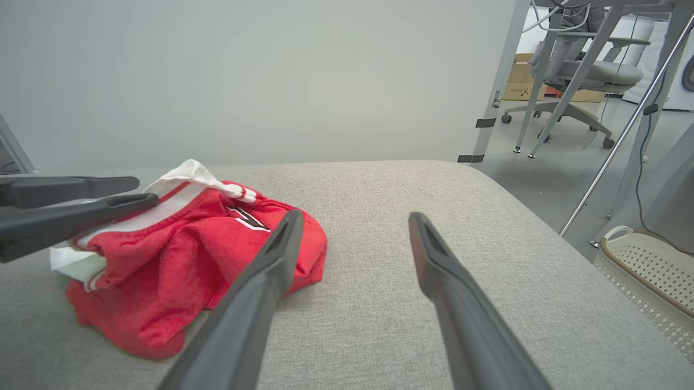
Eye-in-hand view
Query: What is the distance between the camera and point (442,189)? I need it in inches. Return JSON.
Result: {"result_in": 15}
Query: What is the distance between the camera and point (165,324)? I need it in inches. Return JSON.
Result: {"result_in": 7}
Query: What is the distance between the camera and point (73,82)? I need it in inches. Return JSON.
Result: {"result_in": 22}
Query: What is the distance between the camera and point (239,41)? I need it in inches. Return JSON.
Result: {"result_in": 21}
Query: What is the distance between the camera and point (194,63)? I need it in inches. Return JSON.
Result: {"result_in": 22}
